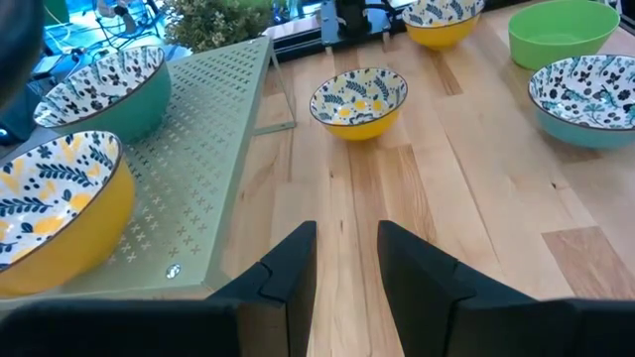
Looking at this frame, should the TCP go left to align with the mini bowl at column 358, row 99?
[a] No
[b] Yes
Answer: [a]
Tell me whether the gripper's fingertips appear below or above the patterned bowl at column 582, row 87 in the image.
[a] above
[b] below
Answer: [b]
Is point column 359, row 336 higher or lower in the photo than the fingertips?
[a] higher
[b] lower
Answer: [b]
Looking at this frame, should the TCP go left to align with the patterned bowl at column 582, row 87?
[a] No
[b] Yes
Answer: [a]
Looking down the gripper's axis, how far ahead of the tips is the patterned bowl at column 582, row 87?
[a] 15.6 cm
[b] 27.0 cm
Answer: [b]
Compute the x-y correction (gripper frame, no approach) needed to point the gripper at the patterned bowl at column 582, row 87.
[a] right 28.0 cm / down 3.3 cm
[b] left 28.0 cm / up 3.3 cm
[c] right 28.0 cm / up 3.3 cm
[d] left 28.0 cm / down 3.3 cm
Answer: [c]
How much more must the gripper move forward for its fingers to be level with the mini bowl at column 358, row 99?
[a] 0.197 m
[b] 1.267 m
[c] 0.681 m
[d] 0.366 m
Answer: [d]
